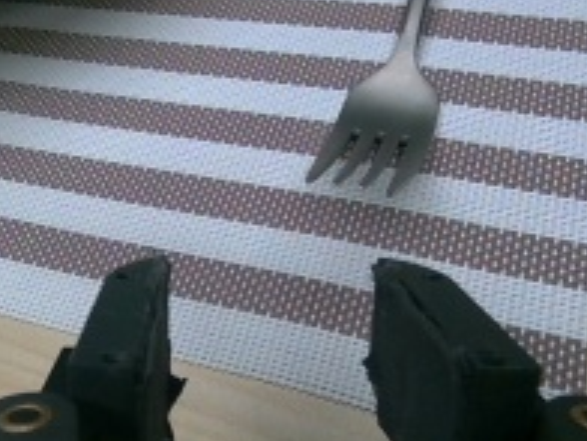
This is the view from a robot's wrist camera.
the fork @ (x=396, y=88) depth (from camera) = 174 mm.
depth at the spot at (x=178, y=73) = 188 mm.
range to the spot at (x=25, y=355) = 143 mm.
measured distance the fork @ (x=396, y=88) to the spot at (x=277, y=253) = 55 mm.
the spot at (x=145, y=109) depth value = 181 mm.
the spot at (x=277, y=253) compared to the spot at (x=145, y=283), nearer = The spot at (x=145, y=283).
depth at the spot at (x=492, y=184) = 159 mm.
